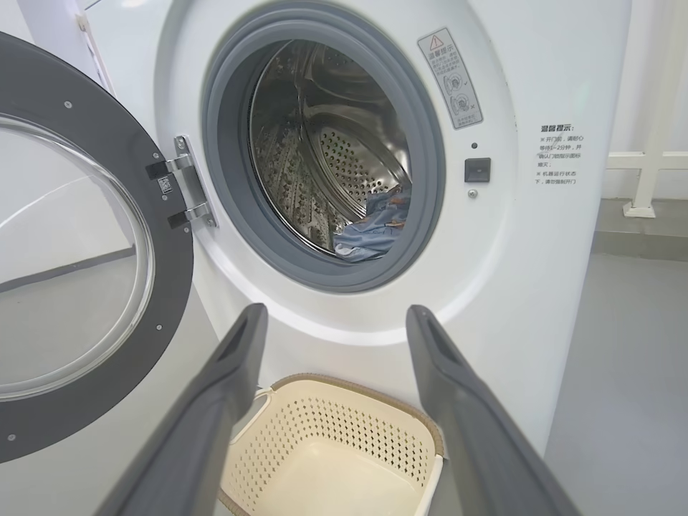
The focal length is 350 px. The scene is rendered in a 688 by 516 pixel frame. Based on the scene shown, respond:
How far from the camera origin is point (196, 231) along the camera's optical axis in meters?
0.541

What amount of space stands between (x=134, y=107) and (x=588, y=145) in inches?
20.92

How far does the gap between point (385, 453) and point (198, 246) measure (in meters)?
0.439

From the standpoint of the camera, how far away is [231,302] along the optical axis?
1.932ft

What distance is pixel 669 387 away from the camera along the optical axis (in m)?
0.585

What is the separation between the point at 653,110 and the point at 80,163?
1153 millimetres

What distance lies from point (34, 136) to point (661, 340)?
1.035 m

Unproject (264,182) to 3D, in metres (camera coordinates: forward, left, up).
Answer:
(0.555, 0.130, 0.121)

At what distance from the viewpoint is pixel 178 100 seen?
0.444m

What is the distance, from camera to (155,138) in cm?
47.0

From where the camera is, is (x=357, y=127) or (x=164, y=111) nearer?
(x=164, y=111)

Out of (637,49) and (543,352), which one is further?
(637,49)

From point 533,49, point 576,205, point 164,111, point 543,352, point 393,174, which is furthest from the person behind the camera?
point 393,174

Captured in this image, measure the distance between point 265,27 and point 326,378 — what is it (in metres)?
0.474

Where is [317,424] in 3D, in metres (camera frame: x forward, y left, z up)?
(0.586, 0.047, -0.282)

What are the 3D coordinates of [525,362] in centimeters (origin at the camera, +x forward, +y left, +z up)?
(37.5, -18.9, -11.0)

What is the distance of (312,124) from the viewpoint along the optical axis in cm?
69.8

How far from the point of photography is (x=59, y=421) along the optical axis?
1.371 feet

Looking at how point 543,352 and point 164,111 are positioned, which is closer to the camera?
point 543,352

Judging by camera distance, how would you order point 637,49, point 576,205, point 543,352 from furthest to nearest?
point 637,49, point 543,352, point 576,205

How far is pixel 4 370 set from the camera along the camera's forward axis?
369mm

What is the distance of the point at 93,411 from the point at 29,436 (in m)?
0.076

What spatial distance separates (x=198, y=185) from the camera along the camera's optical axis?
1.627 feet
